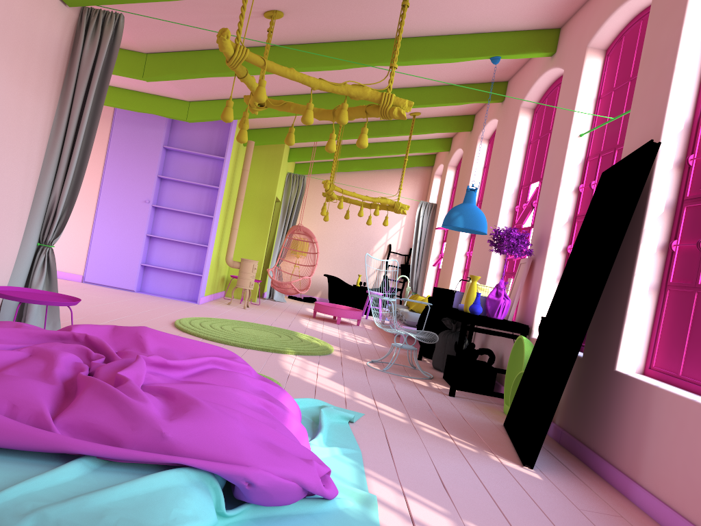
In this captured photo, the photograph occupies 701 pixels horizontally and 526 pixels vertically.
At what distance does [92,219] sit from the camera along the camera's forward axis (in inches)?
374

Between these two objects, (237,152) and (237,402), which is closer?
(237,402)

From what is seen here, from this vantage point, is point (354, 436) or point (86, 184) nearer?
point (354, 436)

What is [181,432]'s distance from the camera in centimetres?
221

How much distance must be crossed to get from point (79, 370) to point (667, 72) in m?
4.14

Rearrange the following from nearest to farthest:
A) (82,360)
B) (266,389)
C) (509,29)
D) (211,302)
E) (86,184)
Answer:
(82,360) → (266,389) → (509,29) → (86,184) → (211,302)

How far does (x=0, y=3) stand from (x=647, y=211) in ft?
14.9

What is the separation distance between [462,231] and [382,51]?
7.35 feet

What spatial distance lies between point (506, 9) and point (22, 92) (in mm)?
4562

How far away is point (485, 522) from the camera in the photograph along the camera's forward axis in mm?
2860

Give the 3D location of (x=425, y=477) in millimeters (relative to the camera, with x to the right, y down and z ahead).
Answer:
(413, 1140, 3344)

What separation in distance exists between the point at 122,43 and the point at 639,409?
19.7 ft

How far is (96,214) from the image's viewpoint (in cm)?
949

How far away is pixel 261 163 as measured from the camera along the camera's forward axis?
11.7 metres

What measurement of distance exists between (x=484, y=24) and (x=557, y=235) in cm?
246

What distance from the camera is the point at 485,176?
10.1 meters

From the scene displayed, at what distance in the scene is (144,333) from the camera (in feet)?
11.2

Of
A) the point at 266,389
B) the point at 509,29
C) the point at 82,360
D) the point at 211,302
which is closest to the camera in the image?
the point at 82,360

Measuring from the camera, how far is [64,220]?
5057 mm

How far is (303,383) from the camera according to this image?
5.16 metres

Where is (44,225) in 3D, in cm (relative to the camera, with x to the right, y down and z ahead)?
(-252, -36, 499)

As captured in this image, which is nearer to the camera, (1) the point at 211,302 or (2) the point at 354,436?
(2) the point at 354,436

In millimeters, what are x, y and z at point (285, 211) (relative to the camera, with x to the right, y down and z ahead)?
(-1394, -1250, 13086)
